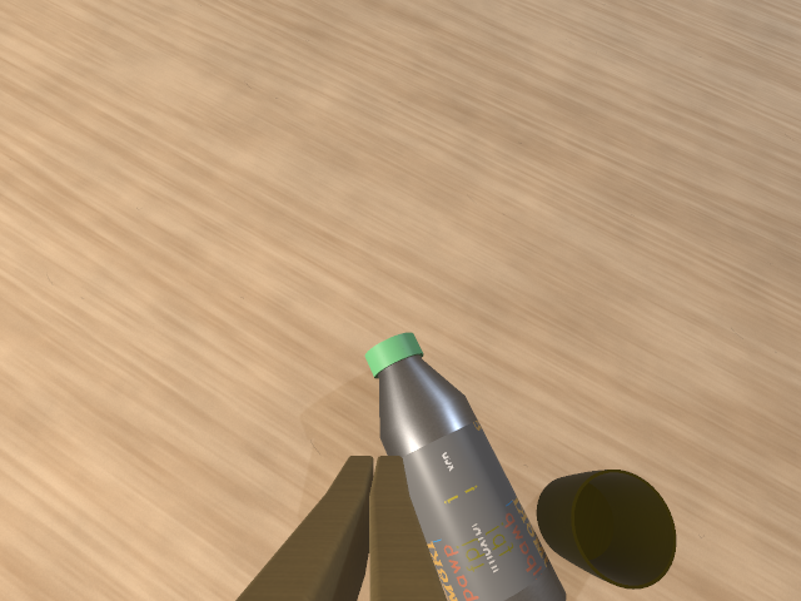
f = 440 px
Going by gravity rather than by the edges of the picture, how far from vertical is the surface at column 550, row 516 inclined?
3°
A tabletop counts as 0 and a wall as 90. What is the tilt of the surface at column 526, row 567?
21°
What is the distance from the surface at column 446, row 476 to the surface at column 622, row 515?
10.6 centimetres
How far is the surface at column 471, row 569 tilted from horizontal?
31°
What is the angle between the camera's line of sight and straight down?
23°
